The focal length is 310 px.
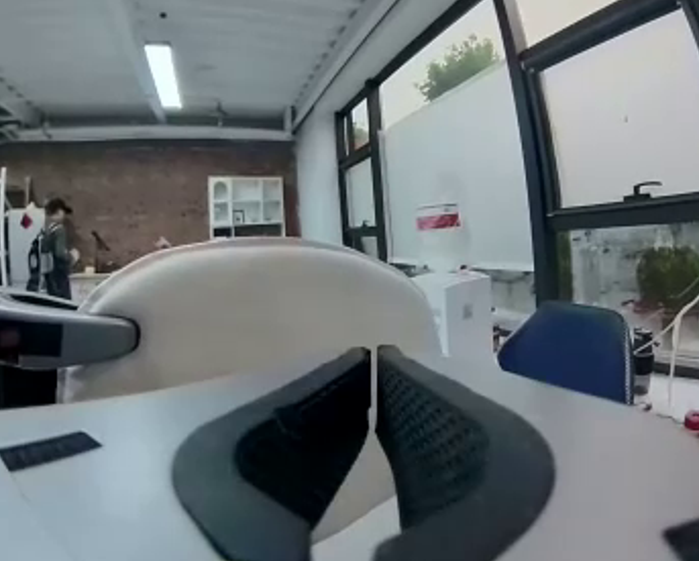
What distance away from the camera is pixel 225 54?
244.2 cm

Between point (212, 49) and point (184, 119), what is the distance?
5.446 ft

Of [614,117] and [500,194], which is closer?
[614,117]

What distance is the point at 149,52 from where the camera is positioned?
5.807ft

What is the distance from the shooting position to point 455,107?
1.831 meters

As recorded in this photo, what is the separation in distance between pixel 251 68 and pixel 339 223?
6.995ft

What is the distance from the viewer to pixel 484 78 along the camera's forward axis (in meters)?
1.542

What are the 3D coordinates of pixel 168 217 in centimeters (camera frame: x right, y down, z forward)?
(-249.8, -74.6, 388.9)

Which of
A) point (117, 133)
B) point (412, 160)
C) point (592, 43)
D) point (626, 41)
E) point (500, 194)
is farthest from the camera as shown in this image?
point (117, 133)

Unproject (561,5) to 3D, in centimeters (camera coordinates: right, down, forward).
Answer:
(110.1, -133.2, 94.0)

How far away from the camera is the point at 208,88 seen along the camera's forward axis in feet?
10.192

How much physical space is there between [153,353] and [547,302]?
3.515 feet

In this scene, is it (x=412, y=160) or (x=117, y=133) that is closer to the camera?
(x=412, y=160)

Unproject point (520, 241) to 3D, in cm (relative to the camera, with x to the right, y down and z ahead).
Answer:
(98.2, -18.3, 162.5)

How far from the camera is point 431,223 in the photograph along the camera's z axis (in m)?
1.327

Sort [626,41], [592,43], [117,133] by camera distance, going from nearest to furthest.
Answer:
[626,41]
[592,43]
[117,133]

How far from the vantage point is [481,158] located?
173.7 centimetres

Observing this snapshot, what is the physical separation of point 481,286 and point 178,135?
419.2 cm

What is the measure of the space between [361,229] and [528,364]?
267.6 cm

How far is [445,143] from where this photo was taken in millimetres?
2011

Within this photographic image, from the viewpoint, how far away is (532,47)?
1.135 m

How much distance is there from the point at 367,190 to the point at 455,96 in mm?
1502

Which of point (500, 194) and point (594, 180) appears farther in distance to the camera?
point (500, 194)
